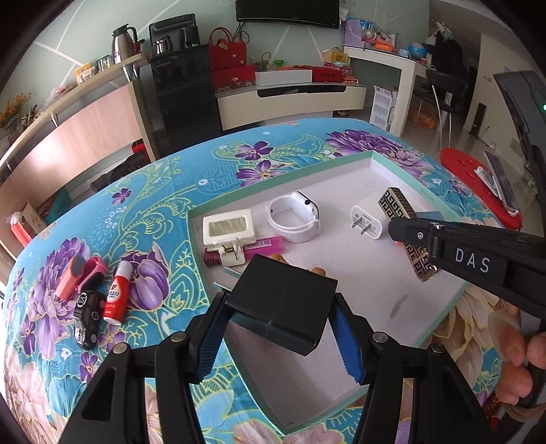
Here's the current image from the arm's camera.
From where this photo was taken, how far away is the surface at [306, 325]? In cm, please. Tell me briefly.
9.3cm, roughly.
distance from camera to the surface at [116, 169]? In cm, please. Tell me briefly.
About 74.7cm.
Tell me the distance between the camera and the surface at [259, 261]. In cm, please. Tell me briefly.
The depth is 11.7cm.
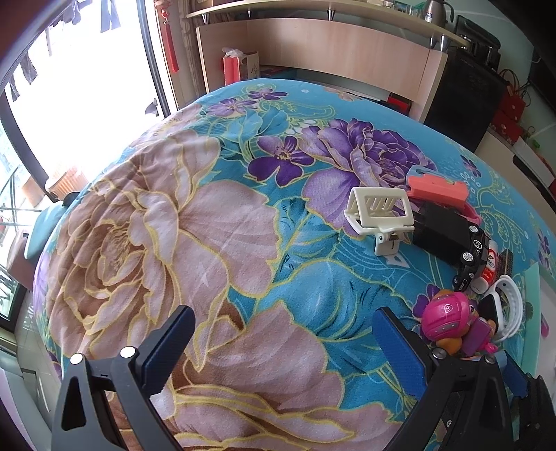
From where this photo was taken, how far away is the surface at [146, 240]? In cm, please. Tell me briefly.
15.5cm, roughly.
distance from camera to the surface at [326, 389]? In cm, please. Tell me briefly.
About 10.8cm.
Tell me the distance between the camera and the surface at [399, 267]. In cm, please. Tell me briefly.
The depth is 15.0cm.
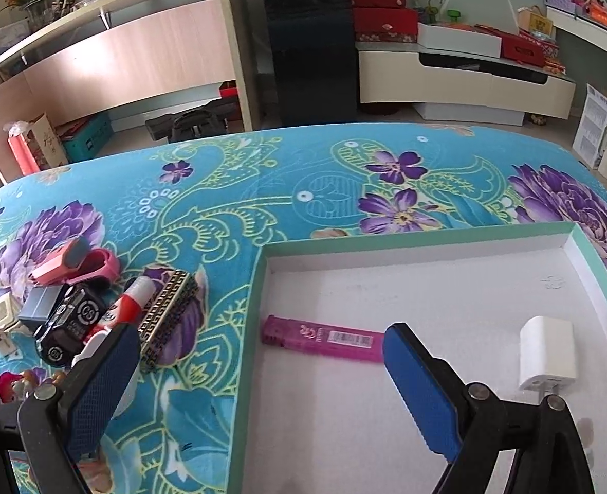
From where this photo was taken, how far away is the surface at [279, 340]? In cm, please. Tell me briefly.
18.9cm, roughly.
distance from camera to the surface at [369, 11]? In cm, please. Tell me briefly.
About 105.0cm.
Tell me the distance between the camera and the surface at [429, 116]. In cm, please. Tell me briefly.
The depth is 130.4cm.
